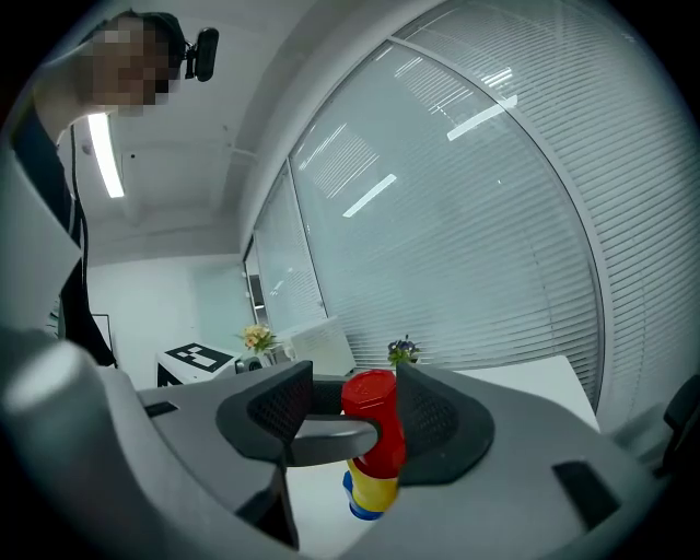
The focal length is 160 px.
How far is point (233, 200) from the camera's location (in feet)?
7.576

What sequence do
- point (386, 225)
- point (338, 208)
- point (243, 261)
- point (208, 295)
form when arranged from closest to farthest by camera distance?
1. point (386, 225)
2. point (338, 208)
3. point (208, 295)
4. point (243, 261)

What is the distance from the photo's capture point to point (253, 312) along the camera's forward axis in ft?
7.881

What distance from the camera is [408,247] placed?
1.857ft

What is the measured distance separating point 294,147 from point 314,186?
0.530m

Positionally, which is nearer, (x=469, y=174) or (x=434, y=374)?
(x=434, y=374)

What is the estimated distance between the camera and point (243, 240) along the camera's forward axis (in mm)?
2229

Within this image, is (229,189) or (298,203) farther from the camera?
(229,189)

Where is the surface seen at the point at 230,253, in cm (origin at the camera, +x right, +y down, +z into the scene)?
(-205.6, -46.9, 242.3)

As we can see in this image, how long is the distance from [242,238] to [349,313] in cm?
242.3

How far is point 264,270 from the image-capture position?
1.664 m

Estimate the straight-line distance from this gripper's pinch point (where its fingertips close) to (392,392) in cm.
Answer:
4.7

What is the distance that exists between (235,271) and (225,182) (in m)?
1.420

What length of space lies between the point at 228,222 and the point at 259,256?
1.629 metres

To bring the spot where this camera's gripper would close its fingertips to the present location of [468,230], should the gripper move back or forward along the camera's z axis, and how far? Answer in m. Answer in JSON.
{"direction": "forward", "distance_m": 0.313}

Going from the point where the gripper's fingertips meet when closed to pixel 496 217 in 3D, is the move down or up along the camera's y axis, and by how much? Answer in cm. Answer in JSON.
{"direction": "up", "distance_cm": 23.2}

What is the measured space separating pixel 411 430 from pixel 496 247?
0.510 meters

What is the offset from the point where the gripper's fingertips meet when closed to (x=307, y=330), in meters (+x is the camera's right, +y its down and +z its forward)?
(-0.158, 0.137, 0.495)

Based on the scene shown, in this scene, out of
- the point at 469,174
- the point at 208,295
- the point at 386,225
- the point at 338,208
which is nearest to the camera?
the point at 469,174

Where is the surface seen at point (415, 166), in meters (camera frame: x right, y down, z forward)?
(0.227, -0.406, 0.499)

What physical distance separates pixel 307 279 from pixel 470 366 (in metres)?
0.935

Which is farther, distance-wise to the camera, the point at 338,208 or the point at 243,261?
the point at 243,261

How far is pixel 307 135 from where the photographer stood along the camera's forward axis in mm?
915

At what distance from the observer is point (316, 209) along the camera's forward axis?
906 mm

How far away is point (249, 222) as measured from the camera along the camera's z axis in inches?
74.24

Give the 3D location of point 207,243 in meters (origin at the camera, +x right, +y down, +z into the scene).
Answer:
(-2.400, -0.624, 2.206)

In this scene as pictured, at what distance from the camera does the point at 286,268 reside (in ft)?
4.091
